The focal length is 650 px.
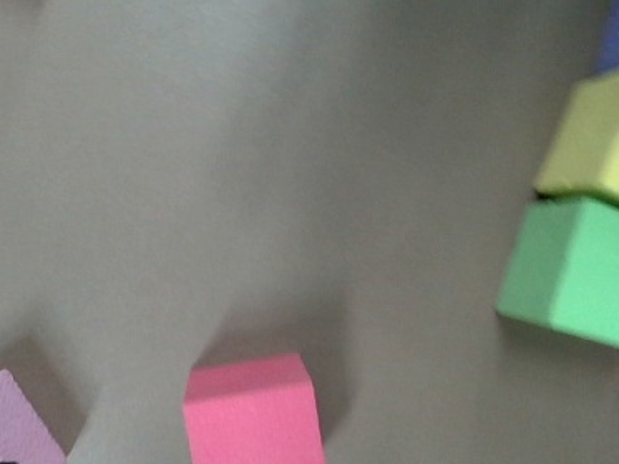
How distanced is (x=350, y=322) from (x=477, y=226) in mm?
85

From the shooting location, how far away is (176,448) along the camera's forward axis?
0.342 m

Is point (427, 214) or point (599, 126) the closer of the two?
point (599, 126)

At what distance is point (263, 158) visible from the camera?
0.341 meters

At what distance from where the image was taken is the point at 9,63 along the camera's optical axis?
326mm

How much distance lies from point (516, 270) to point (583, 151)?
0.068 meters

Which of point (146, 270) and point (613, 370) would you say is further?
point (613, 370)

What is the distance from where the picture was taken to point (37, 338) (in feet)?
1.088

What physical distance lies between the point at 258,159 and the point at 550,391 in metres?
0.204

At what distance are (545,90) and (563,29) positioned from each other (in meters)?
0.033

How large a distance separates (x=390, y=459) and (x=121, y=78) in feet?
0.826

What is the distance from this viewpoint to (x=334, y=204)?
0.346 metres

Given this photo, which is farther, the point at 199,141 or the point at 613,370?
the point at 613,370

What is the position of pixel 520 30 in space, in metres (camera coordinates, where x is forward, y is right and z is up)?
(0.353, 0.110, 0.106)

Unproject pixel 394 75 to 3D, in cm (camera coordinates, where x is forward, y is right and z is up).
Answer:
(34.7, 4.4, 8.2)

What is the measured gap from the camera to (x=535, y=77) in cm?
35.5

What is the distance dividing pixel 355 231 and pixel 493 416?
128 millimetres

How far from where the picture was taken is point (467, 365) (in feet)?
1.172

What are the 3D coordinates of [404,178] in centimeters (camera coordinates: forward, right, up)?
(35.0, 4.9, 2.8)

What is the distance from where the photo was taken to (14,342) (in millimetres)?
330

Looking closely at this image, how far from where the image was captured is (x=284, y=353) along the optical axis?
0.346m
